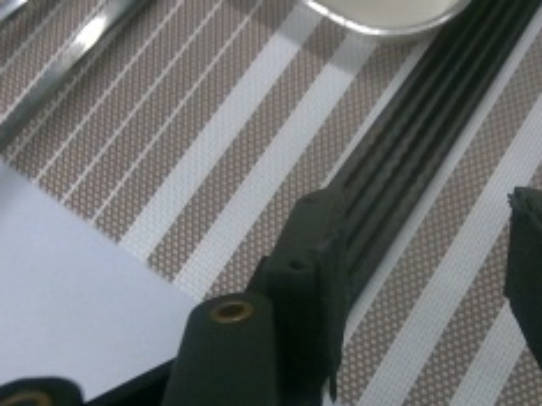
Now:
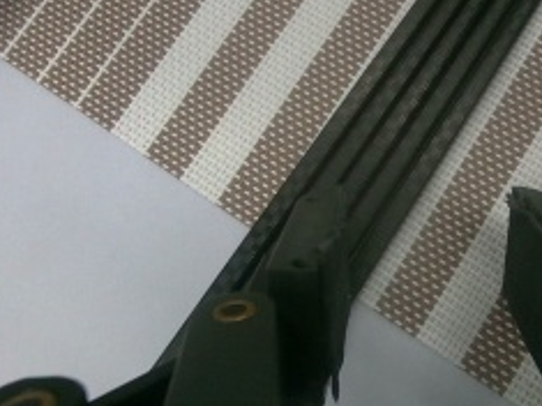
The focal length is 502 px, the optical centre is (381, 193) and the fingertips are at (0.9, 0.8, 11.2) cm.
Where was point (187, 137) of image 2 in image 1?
[179, 248]
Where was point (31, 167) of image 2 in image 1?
[53, 272]
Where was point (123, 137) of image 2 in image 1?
[128, 248]
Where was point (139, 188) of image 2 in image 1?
[139, 290]
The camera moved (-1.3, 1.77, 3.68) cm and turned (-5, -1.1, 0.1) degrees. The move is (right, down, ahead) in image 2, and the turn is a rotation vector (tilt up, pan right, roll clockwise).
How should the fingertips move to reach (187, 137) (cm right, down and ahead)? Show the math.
Same point in image 1: (179, 248)
Lens distortion: small
With the camera's turn undone = (179, 248) rotated by (5, 1.1, -0.1) degrees = (191, 204)
Shift in y = 204 − 137 = 67 px
Pixels from centre = 204 − 193 = 11 px
Depth = (focal length × move down − pixels from centre × move ahead) / shift = (502 × 1.77 − 11 × 3.68) / 67 = (888.54 − 40.48) / 67 = 848.06 / 67 = 12.7 cm
Right of the camera = (x − centre x) × depth / focal length = (187 − 381) × 12.7 / 502 = -4.9 cm
Down from the camera = (y − centre y) × depth / focal length = (137 − 193) × 12.7 / 502 = -1.4 cm
Offset = (right, down, depth) − fingertips = (-4.9, -1.4, 12.7) − (0.9, 0.8, 11.2) = (-5.8, -2.2, 1.5) cm
Between the fingers? no
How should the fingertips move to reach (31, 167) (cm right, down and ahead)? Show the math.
Same point in image 1: (53, 272)
Lens distortion: small
With the camera's turn undone = (53, 272) rotated by (5, 1.1, -0.1) degrees = (70, 227)
Shift in y = 227 − 167 = 60 px
Pixels from centre = 227 − 193 = 34 px
Depth = (focal length × move down − pixels from centre × move ahead) / shift = (502 × 1.77 − 34 × 3.68) / 60 = (888.54 − 125.12) / 60 = 763.42 / 60 = 12.7 cm
Right of the camera = (x − centre x) × depth / focal length = (31 − 381) × 12.7 / 502 = -8.9 cm
Down from the camera = (y − centre y) × depth / focal length = (167 − 193) × 12.7 / 502 = -0.7 cm
Offset = (right, down, depth) − fingertips = (-8.9, -0.7, 12.7) − (0.9, 0.8, 11.2) = (-9.8, -1.5, 1.5) cm
Between the fingers? no
